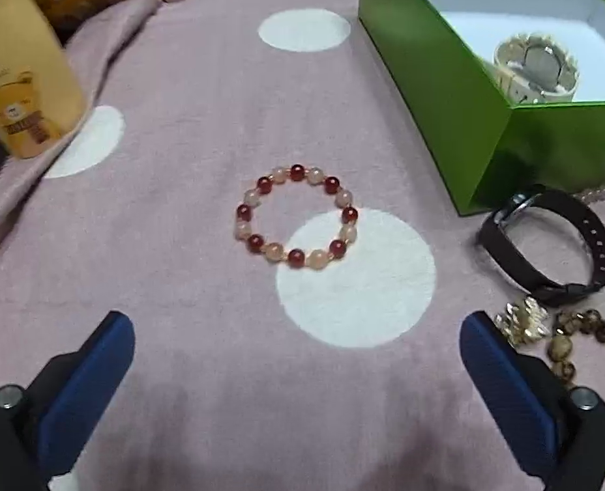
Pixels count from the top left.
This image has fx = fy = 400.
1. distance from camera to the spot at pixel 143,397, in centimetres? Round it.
About 15 cm from the camera.
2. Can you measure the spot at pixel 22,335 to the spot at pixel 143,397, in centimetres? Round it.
Estimated: 7 cm.
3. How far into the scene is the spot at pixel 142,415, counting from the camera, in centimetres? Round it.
Looks like 15 cm.
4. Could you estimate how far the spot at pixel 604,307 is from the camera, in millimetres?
162 mm.
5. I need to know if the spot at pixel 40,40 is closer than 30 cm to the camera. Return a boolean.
true
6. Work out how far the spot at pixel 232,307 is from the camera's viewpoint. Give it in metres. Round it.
I'd estimate 0.17 m.
